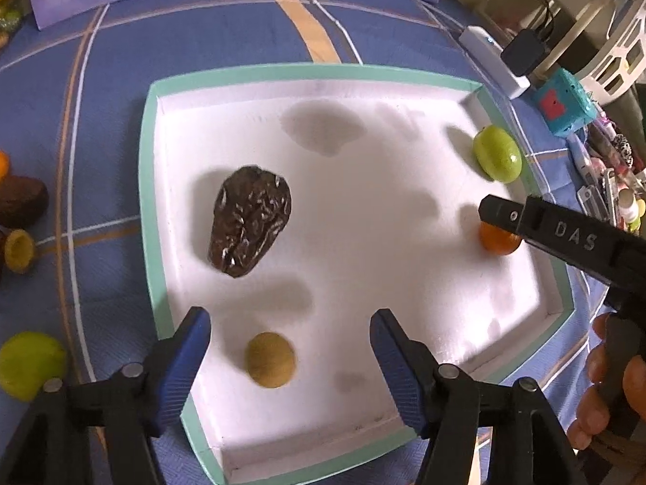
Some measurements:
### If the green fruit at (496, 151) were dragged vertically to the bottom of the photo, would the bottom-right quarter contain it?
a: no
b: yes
b

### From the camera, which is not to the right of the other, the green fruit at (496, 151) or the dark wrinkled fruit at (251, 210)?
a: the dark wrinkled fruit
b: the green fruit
a

